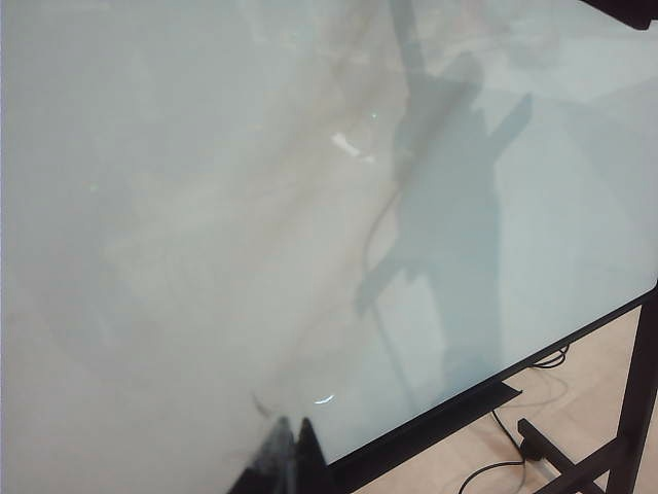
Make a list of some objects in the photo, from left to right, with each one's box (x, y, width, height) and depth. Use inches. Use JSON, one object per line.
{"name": "glass whiteboard", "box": [2, 0, 656, 494], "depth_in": 13.6}
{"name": "black metal stand", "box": [518, 290, 140, 204], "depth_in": 33.1}
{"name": "black cable", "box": [531, 345, 39, 24], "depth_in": 56.2}

